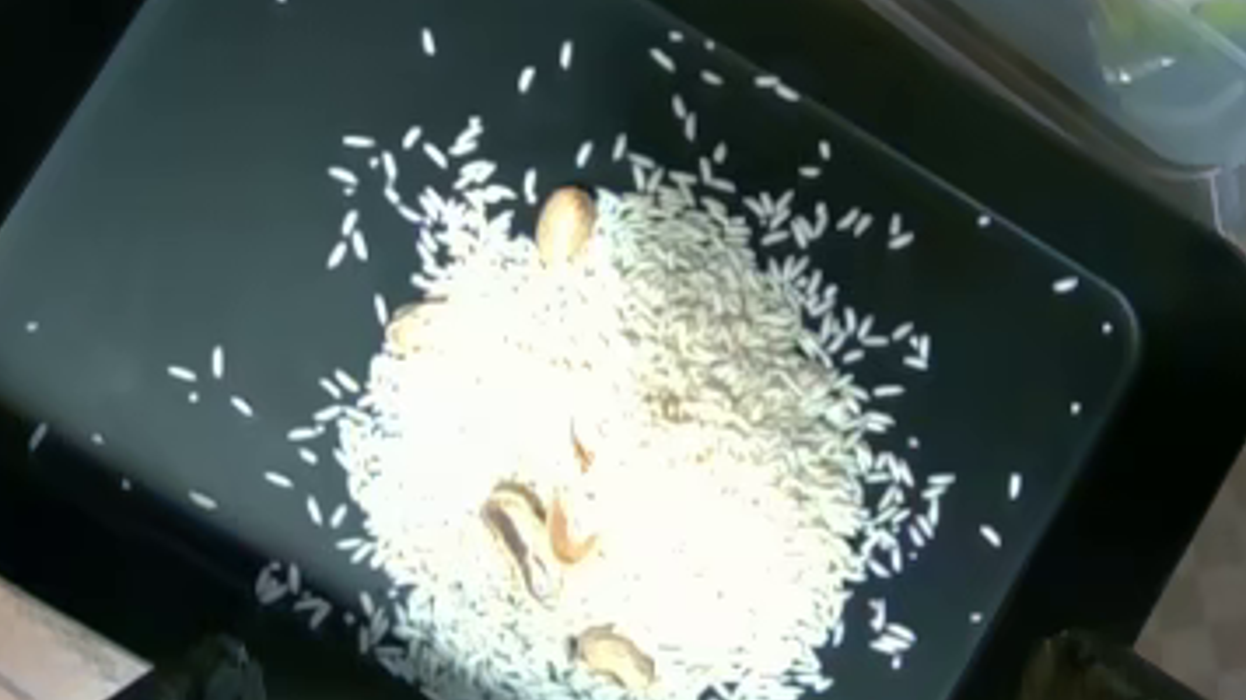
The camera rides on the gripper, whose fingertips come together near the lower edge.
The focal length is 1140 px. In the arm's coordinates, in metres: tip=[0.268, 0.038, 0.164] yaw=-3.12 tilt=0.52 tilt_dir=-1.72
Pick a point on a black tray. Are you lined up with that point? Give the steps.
Black tray: at (82, 232)
Going straight down, the gripper lands at: (562, 481)
Gap right in the image ≈ -0.111 m
Gap up in the image ≈ 0.056 m
Image right, in the arm's axes = (cos(yaw), sin(yaw)) = (cos(-3.12), sin(-3.12)) = (-1.000, -0.022)
Image up, in the arm's axes = (-sin(yaw), cos(yaw)) = (0.022, -1.000)
Move = gap right × image right + gap up × image up = -0.111 × (-1.000, -0.022) + 0.056 × (0.022, -1.000) = (0.112, -0.054) m
New position = tip + move = (0.268, 0.038) + (0.112, -0.054) = (0.380, -0.016) m
Length of the move = √(0.112² + (-0.054)²) = 0.124 m
Lined up (within 0.02 m)? 0.124 ≥ 0.02, so no
